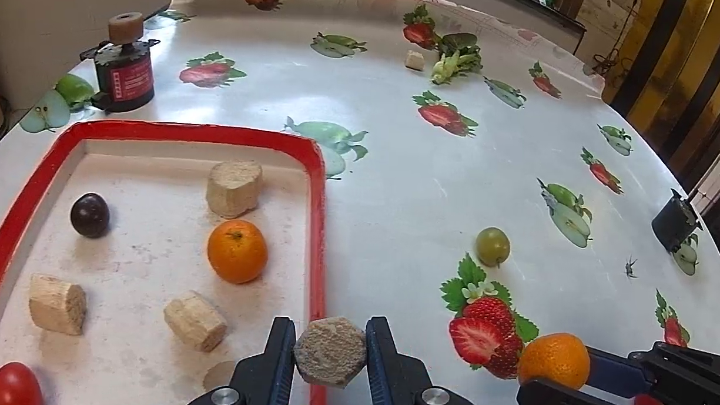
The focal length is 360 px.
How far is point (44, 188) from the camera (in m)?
0.203
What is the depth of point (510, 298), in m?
0.238
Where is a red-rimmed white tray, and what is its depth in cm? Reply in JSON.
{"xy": [318, 225], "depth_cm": 21.5}
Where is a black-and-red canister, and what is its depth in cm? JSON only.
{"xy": [123, 75], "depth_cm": 27.2}
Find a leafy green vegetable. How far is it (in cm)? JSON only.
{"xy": [456, 58], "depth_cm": 45.5}
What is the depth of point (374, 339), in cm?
10.7
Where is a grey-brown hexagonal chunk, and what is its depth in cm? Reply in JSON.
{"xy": [329, 351], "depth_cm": 11.1}
